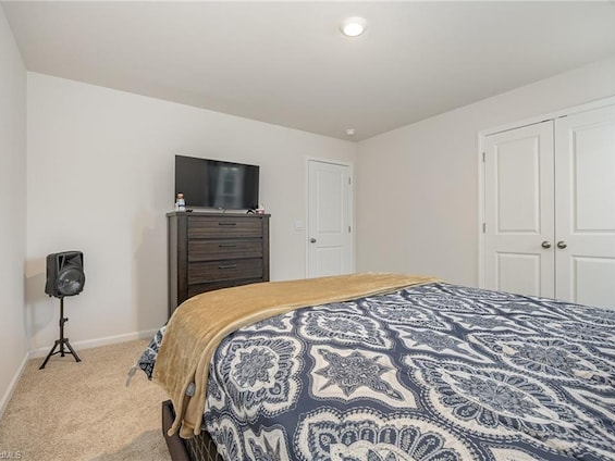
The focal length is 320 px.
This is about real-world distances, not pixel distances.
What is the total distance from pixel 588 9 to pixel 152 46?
291 cm

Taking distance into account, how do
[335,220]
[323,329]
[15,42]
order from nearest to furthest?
[323,329], [15,42], [335,220]

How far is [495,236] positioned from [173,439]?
319 cm

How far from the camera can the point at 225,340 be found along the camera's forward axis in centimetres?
109

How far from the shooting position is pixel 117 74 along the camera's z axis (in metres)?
2.81

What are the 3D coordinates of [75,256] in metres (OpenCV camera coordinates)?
(-1.88, 0.21, 2.70)

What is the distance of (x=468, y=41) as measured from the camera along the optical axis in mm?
2236

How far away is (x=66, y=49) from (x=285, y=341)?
284cm

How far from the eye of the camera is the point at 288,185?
421 cm

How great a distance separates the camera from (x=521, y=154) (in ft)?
9.73

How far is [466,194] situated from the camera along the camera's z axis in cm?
341

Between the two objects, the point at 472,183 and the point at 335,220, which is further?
the point at 335,220

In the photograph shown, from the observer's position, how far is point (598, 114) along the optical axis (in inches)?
97.7

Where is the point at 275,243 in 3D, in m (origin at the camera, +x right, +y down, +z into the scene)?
(-0.39, 0.16, 4.08)

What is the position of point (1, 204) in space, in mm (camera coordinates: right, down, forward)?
(-1857, -156, 2037)

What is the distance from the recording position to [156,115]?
333cm

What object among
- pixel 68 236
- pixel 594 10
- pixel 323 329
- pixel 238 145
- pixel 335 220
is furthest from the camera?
pixel 335 220

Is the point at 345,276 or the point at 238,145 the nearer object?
the point at 345,276

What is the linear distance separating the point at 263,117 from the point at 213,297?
2.84 m

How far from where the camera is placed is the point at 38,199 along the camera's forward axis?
2837 mm

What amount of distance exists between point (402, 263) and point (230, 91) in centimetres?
284

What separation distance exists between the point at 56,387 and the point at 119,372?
0.37 m

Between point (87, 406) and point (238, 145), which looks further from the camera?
point (238, 145)
